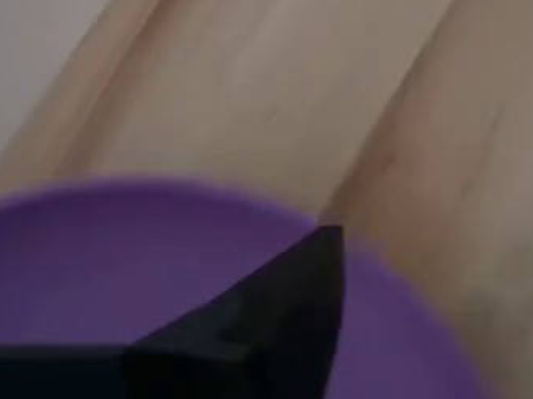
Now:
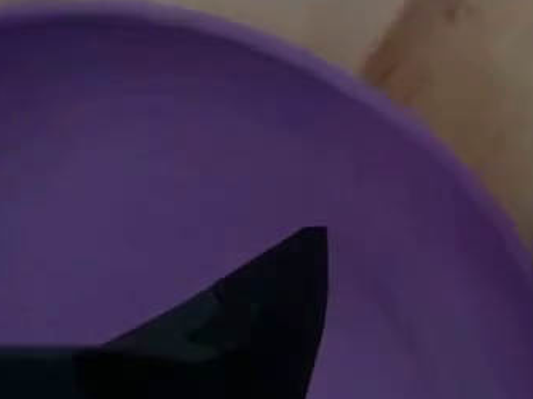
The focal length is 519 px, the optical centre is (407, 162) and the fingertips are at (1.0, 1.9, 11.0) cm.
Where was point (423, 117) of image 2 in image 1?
[373, 246]
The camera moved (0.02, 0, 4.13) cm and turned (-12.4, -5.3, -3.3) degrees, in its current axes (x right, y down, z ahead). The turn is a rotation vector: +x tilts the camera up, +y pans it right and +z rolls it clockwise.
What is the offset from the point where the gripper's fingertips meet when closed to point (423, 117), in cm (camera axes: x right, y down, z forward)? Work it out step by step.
In image 1: (373, 246)
Lens distortion: small, but the shift is too small to rely on once the turn is undone
Depth ≈ 12.0 cm
Right of the camera = (x − centre x) × depth / focal length = (423 − 407) × 12.0 / 519 = 0.4 cm
Down from the camera = (y − centre y) × depth / focal length = (117 − 162) × 12.0 / 519 = -1.0 cm
From the fingertips = (right, down, depth) − fingertips = (0.4, -1.0, 12.0) − (1.0, 1.9, 11.0) = (-0.6, -2.9, 1.0) cm
Between the fingers? no
